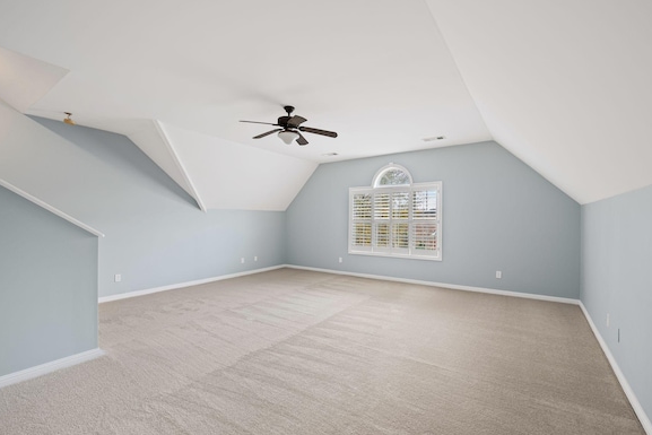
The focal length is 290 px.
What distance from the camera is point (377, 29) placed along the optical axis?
6.93 feet

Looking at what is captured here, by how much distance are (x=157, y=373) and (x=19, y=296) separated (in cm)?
129

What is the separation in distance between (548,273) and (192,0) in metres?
5.59

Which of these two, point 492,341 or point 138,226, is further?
point 138,226

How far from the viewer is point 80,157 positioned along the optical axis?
173 inches

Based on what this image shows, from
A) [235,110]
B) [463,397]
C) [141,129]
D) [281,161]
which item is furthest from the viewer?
[281,161]

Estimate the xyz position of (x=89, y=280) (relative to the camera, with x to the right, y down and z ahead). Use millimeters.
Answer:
(-2261, 614, 2867)

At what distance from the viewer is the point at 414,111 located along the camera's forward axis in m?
3.67

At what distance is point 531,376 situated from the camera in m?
2.40

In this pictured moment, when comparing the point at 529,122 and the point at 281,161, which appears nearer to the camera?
the point at 529,122

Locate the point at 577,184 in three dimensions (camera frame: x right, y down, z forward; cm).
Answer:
(291, -37, 333)

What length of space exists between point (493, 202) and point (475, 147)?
1045 mm

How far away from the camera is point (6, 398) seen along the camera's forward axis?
2191 millimetres

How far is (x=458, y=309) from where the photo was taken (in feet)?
13.9

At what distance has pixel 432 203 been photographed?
5739 millimetres

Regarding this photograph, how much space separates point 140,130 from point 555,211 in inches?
258

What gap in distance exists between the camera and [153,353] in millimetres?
2912

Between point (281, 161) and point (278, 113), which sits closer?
point (278, 113)

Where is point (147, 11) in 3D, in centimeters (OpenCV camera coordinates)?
(-116, -134, 200)

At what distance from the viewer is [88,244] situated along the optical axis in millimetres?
2885

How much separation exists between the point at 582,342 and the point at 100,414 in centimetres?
441

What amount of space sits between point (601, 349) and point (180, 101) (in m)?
5.28

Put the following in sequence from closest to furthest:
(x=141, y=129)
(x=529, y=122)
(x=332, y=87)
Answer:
(x=529, y=122), (x=332, y=87), (x=141, y=129)
